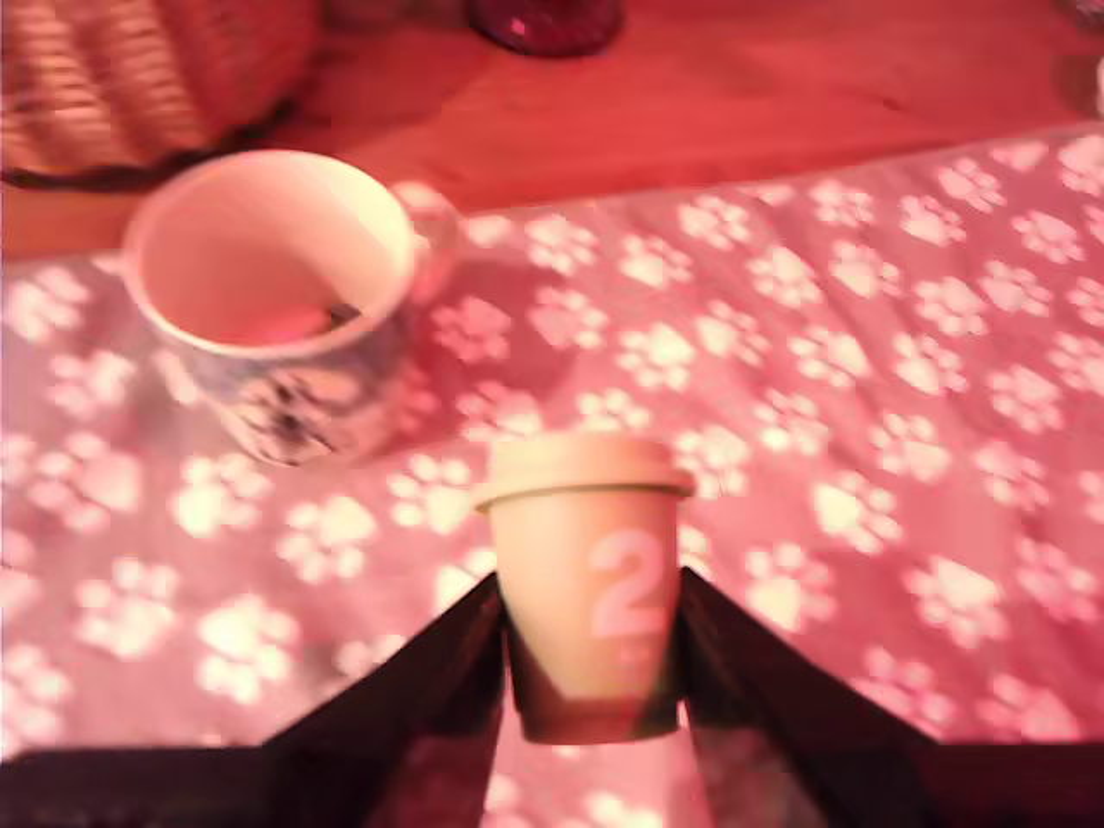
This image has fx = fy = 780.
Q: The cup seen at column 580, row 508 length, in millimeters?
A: 42 mm
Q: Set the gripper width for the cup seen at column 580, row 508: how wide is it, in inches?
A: 1.0 in
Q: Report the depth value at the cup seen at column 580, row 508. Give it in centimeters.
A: 10.6 cm
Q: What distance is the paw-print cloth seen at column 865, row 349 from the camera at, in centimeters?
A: 33.9 cm
